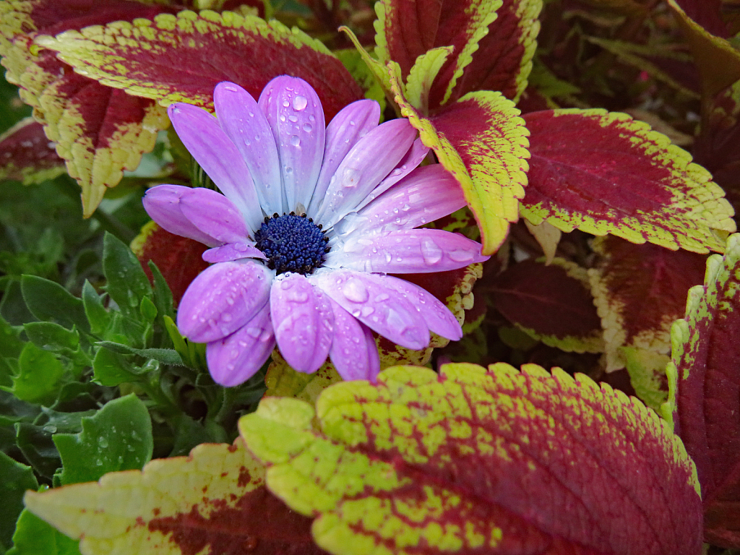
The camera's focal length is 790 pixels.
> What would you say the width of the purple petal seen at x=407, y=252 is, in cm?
~0.8 cm
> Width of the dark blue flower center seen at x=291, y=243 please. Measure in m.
~0.012 m
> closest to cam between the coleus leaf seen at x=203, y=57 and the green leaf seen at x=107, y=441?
the green leaf
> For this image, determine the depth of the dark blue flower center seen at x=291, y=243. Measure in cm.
~15.3 cm
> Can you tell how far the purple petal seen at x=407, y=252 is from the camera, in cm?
~13.8 cm
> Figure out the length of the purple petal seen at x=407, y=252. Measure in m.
~0.028 m
